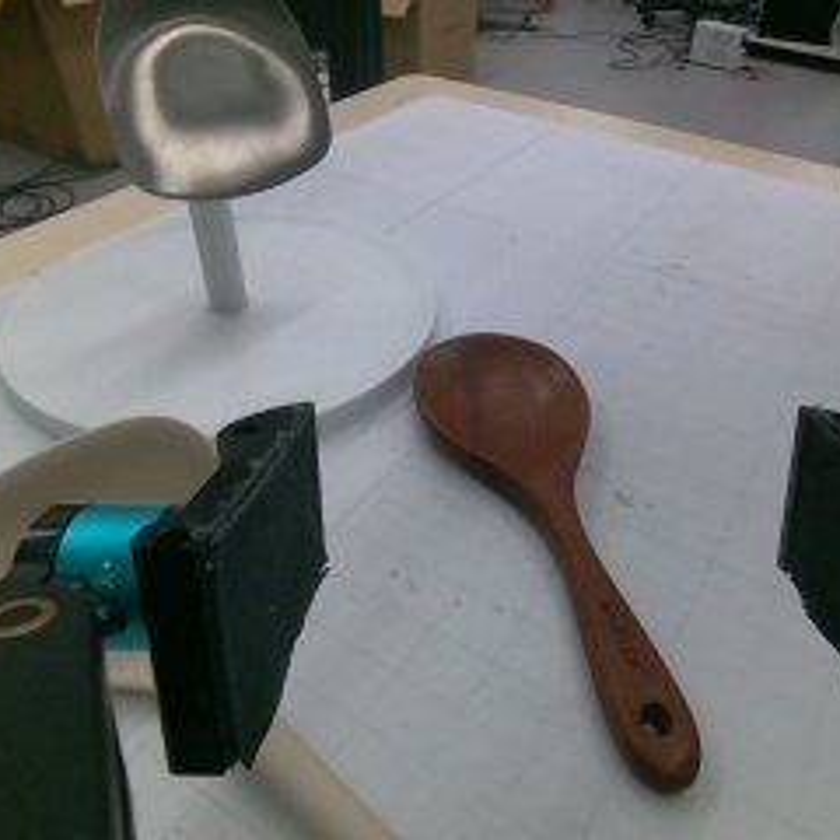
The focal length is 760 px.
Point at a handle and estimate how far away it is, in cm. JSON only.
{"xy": [645, 712], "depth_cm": 22.2}
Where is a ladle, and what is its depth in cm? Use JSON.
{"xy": [502, 393], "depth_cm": 33.4}
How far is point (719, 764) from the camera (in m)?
0.22
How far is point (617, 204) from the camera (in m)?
0.52
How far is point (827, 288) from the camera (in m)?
0.44
